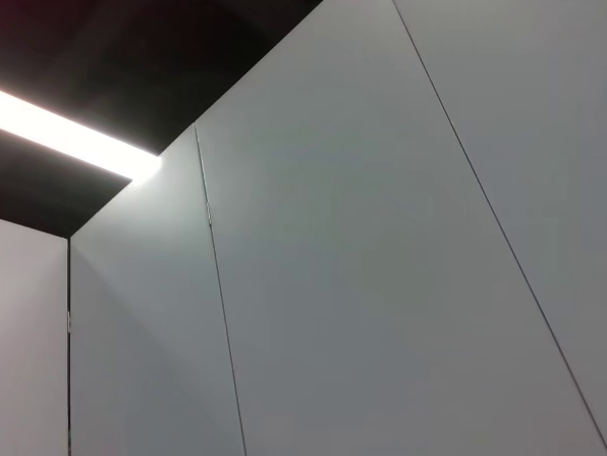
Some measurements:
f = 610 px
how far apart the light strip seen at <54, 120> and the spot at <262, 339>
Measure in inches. 29.5 in
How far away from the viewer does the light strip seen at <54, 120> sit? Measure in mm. 1273 mm
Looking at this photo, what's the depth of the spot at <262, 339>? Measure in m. 0.800 m
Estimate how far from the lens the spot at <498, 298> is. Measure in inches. 23.1 in
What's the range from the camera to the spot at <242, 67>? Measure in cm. 232.0 cm
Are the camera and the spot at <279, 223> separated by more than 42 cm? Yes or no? yes
